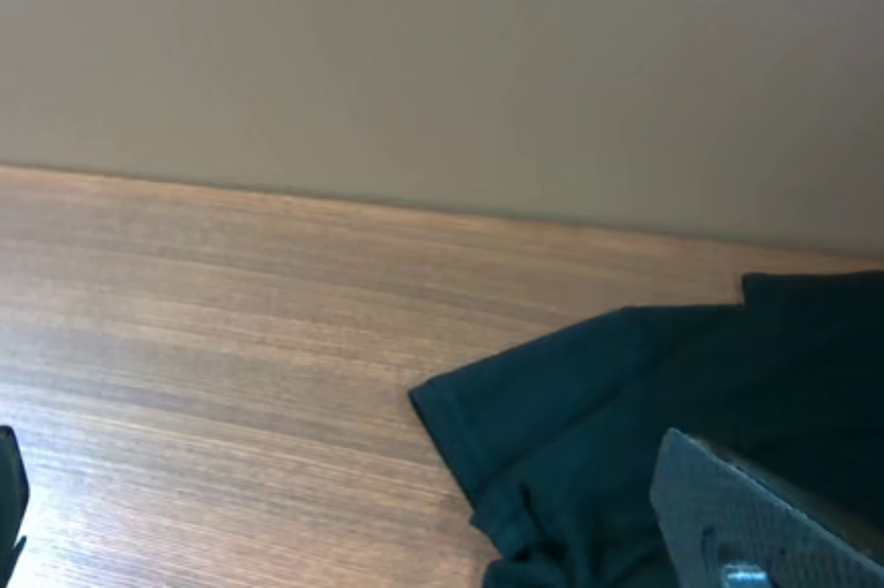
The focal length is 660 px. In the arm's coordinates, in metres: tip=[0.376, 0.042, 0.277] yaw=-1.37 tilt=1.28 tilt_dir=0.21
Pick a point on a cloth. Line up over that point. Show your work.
Cloth: at (840, 376)
Spot straight below the gripper: below the picture
Offset right in the picture ≈ 0.300 m
Offset up in the picture ≈ 0.200 m
Picture right, in the arm's axes = (cos(yaw), sin(yaw)) = (cos(-1.37), sin(-1.37)) = (0.199, -0.980)
Picture up, in the arm's axes = (-sin(yaw), cos(yaw)) = (0.980, 0.199)
Move = offset right × picture right + offset up × picture up = 0.300 × (0.199, -0.980) + 0.200 × (0.980, 0.199) = (0.256, -0.254) m
Goal = tip + move = (0.376, 0.042) + (0.256, -0.254) = (0.632, -0.212) m
Length of the move = √(0.256² + (-0.254)²) = 0.361 m
Lined up to begin with (within 0.02 m)? 0.361 ≥ 0.02, so no
